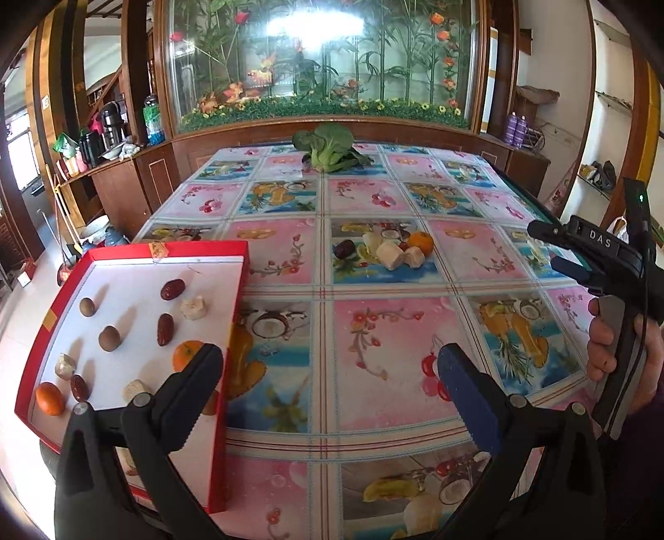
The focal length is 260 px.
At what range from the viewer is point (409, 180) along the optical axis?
0.467 metres

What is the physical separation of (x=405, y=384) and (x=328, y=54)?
143.0cm

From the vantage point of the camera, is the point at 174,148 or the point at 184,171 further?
the point at 184,171

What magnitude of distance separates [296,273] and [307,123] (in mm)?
1128

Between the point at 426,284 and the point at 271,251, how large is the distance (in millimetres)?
182

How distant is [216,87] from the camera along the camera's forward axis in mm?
982

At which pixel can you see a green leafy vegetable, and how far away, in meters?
(330, 148), 0.448 meters

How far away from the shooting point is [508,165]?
3.700 ft

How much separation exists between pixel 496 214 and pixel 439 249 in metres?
0.203

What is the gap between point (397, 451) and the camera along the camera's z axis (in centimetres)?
14.0

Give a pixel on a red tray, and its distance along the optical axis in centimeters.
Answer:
[214,305], 22.9 centimeters

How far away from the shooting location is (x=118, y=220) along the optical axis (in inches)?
47.16

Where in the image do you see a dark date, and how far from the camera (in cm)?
(343, 249), 28.2 cm

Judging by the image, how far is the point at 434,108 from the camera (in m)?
1.136

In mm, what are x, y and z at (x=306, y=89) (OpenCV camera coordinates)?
(-120, -959, 1072)

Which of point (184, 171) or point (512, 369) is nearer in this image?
point (512, 369)

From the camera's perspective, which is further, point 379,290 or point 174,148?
point 174,148

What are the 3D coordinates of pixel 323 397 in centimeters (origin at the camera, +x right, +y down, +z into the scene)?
(-0.4, 9.1, 17.3)

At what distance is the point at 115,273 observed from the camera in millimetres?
246

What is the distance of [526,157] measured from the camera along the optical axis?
1072 millimetres

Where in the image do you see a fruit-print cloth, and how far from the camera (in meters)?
[386, 345], 0.207 meters

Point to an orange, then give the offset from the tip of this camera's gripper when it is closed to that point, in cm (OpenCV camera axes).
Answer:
[420,242], offset (10.4, -7.1, 14.6)
